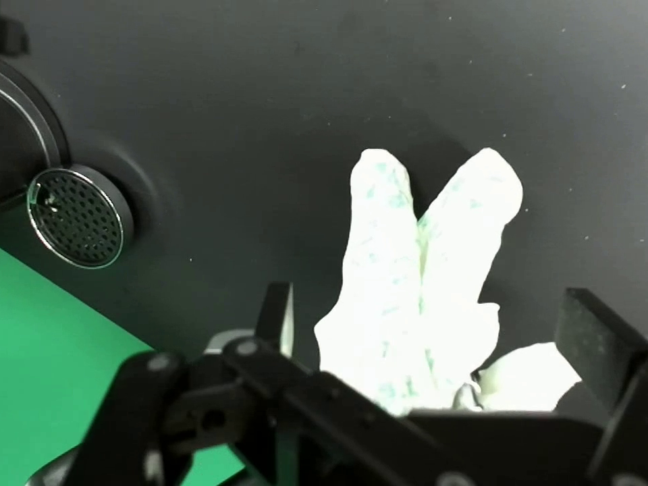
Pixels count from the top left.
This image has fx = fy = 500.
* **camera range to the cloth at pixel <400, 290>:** 24.9 cm
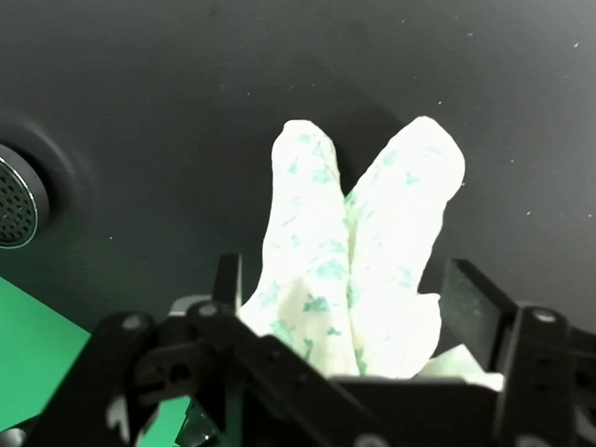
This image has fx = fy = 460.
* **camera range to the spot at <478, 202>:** 31.0 cm
